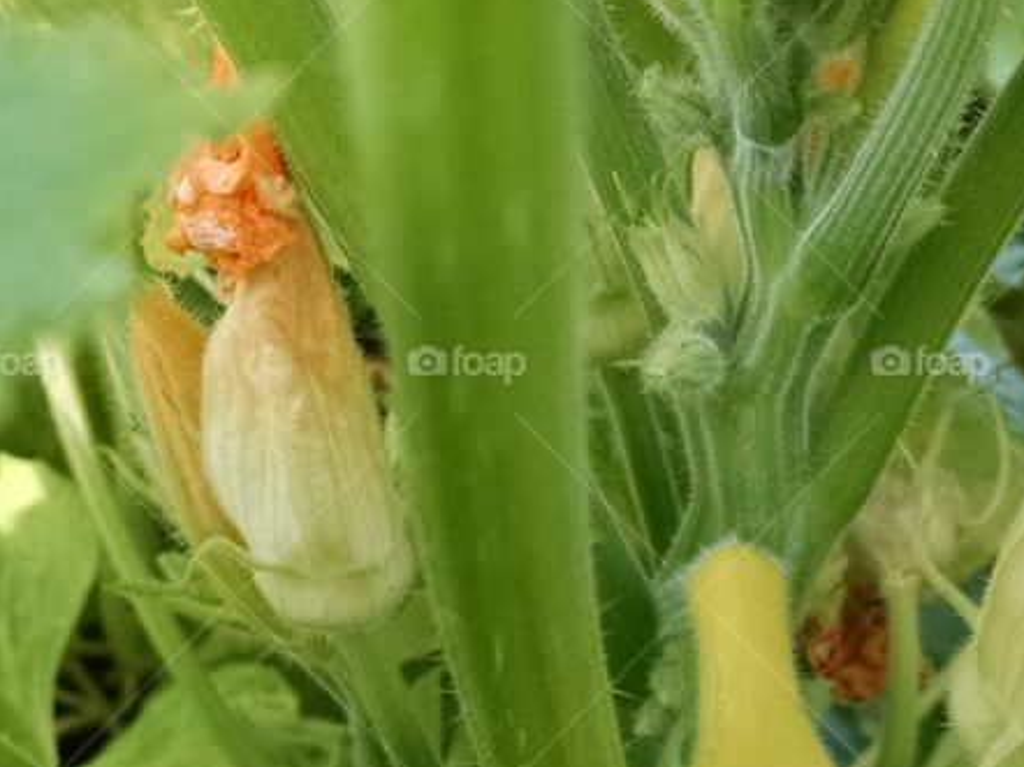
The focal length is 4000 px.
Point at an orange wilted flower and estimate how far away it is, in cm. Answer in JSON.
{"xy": [235, 195], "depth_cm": 77.2}
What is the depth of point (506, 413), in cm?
68.0
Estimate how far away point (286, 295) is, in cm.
77.5
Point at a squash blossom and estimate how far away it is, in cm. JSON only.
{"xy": [302, 446], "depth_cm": 76.9}
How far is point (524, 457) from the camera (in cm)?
69.0
